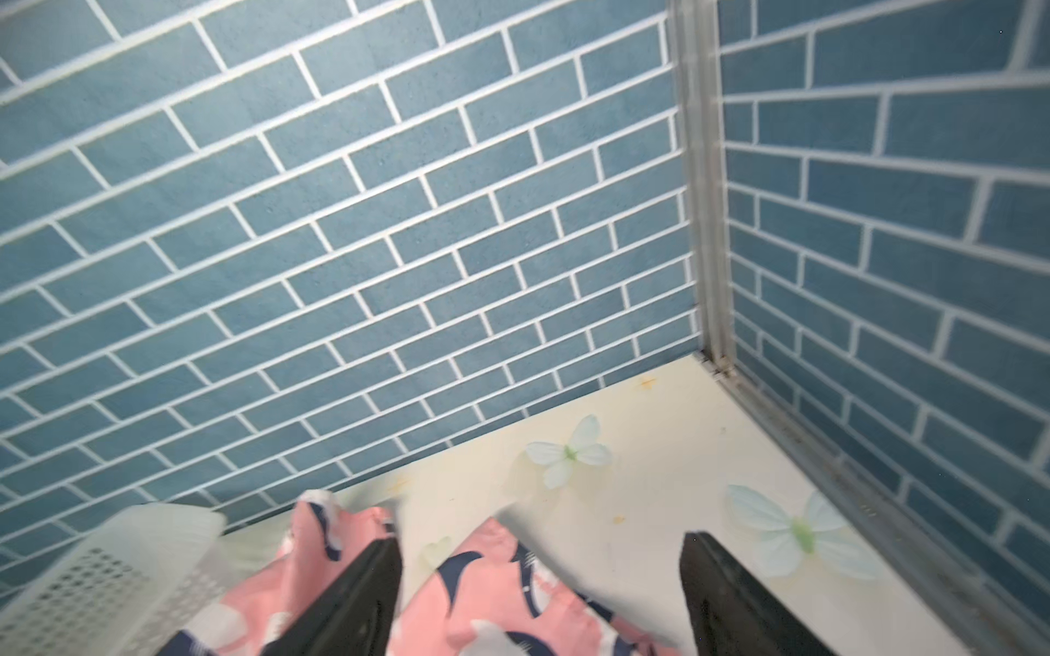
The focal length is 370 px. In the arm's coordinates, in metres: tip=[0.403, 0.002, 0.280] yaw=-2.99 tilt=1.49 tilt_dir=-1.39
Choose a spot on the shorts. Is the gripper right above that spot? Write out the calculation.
Shorts: pixel (483, 597)
Going straight down, the gripper lands: below the image
Offset right in the image ≈ -0.128 m
Offset up in the image ≈ 0.116 m
Image right, in the arm's axes = (cos(yaw), sin(yaw)) = (cos(-2.99), sin(-2.99)) = (-0.989, -0.151)
Image up, in the arm's axes = (-sin(yaw), cos(yaw)) = (0.151, -0.989)
Move = offset right × image right + offset up × image up = -0.128 × (-0.989, -0.151) + 0.116 × (0.151, -0.989) = (0.144, -0.095) m
New position = tip + move = (0.403, 0.002) + (0.144, -0.095) = (0.547, -0.093) m
Distance to move = √(0.144² + (-0.095)²) = 0.173 m
Lined up (within 0.02 m)? 0.173 ≥ 0.02, so no
